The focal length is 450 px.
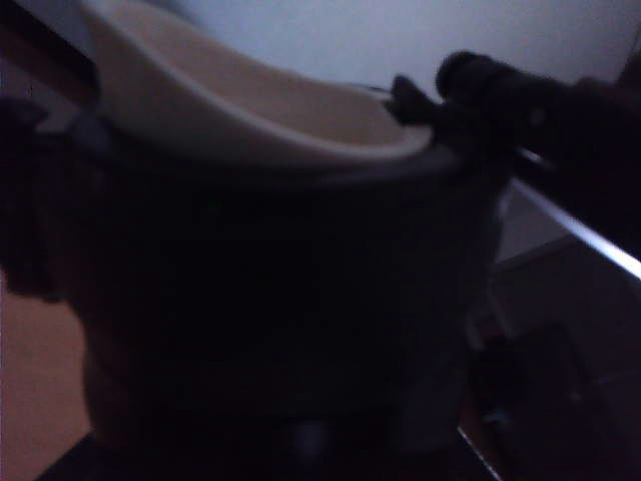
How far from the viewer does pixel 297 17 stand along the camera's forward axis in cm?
205.4

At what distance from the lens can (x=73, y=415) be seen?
0.41 m

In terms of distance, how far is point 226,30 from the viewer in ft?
6.72

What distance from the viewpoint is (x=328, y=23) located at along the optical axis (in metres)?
2.10

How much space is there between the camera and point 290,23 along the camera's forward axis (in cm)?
207.0

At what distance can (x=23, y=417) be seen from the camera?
0.37 meters

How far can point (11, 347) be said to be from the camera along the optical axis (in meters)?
0.38
